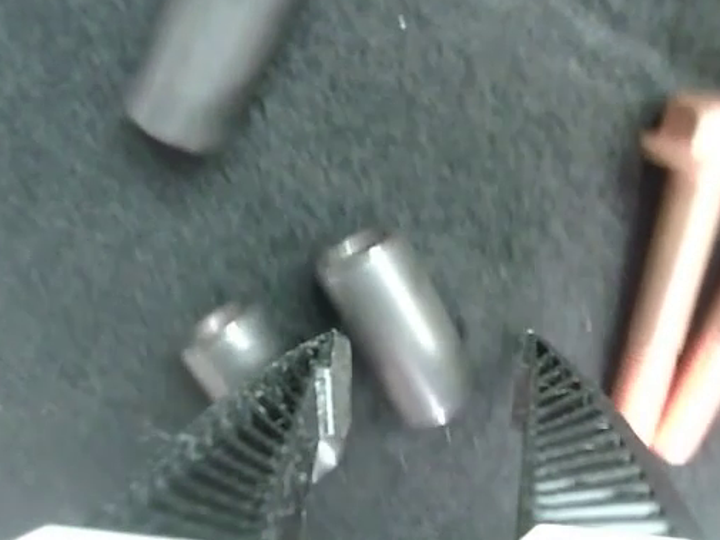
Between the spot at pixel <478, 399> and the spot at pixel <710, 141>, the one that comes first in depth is the spot at pixel <710, 141>.
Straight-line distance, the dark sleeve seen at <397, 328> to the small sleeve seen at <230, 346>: 3.4 centimeters.
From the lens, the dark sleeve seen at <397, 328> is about 12.3 centimeters away.
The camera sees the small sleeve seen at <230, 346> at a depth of 13.0 centimeters.
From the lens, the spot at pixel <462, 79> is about 11.8 centimeters away.
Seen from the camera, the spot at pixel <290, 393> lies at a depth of 11.4 centimeters.
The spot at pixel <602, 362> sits 13.9 centimeters from the camera.
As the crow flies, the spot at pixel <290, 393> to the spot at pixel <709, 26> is 9.8 centimeters.
